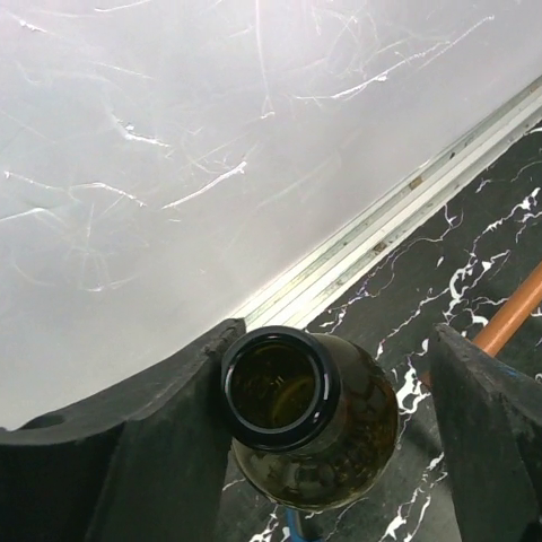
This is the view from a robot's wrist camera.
From the hand's current position, the green bottle is to the left.
